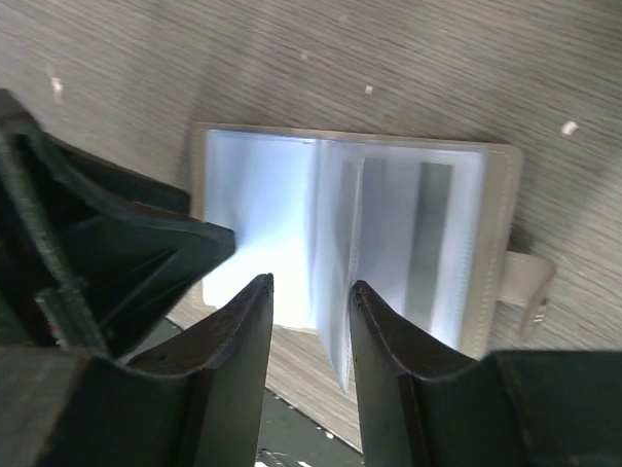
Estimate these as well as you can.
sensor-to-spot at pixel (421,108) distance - 16.8 centimeters
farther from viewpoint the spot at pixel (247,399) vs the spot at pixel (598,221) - the spot at pixel (598,221)
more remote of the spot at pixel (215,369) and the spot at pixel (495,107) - the spot at pixel (495,107)
